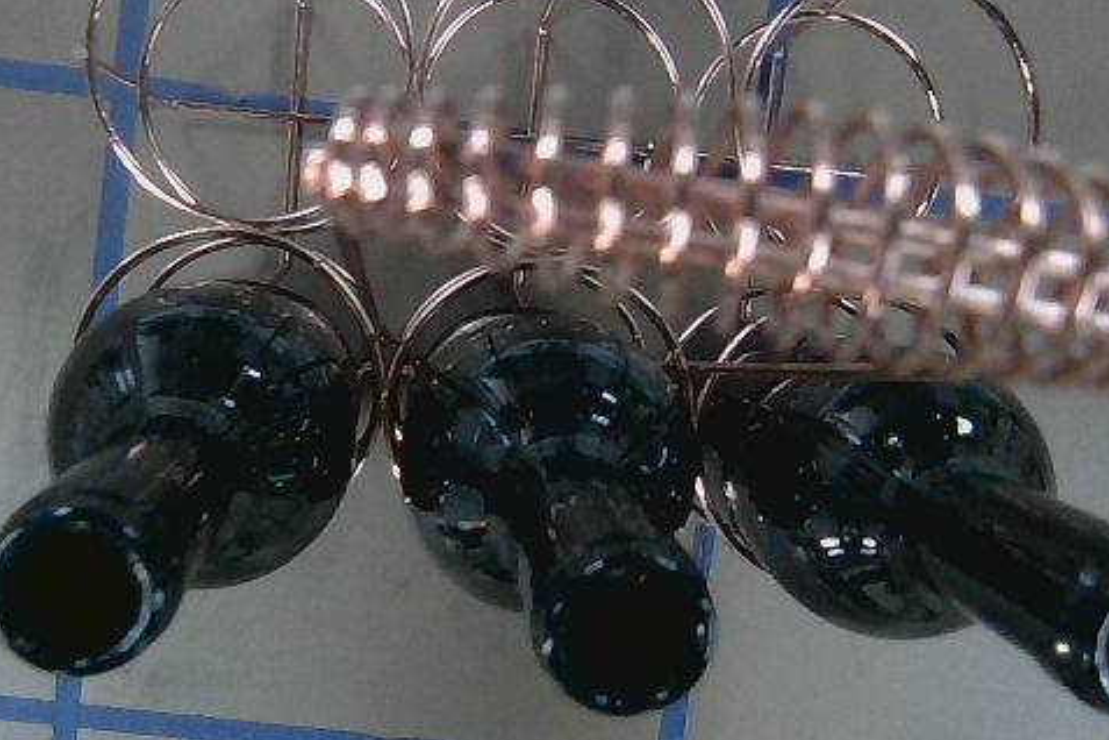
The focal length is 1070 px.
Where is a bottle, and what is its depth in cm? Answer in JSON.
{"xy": [231, 492], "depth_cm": 21.3}
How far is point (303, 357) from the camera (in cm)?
25.2
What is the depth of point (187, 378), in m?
0.233
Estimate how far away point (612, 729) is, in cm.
42.8
